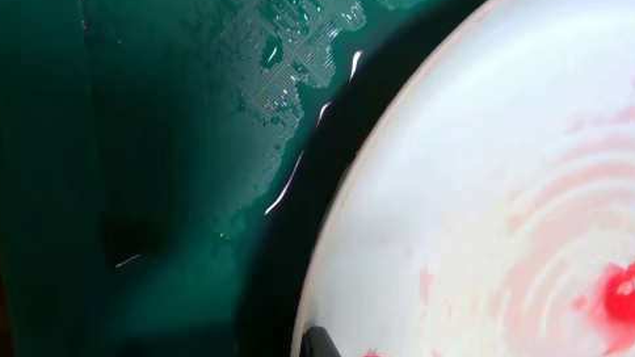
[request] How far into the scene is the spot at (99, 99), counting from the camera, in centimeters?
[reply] 7.6 centimeters
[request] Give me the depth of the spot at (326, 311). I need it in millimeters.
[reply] 92 millimeters
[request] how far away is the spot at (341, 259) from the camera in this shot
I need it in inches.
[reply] 3.6 inches
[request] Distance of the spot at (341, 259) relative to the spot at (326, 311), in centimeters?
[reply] 1.2 centimeters
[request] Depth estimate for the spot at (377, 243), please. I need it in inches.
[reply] 3.7 inches
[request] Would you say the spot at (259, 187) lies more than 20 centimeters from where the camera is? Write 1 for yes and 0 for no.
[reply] 0
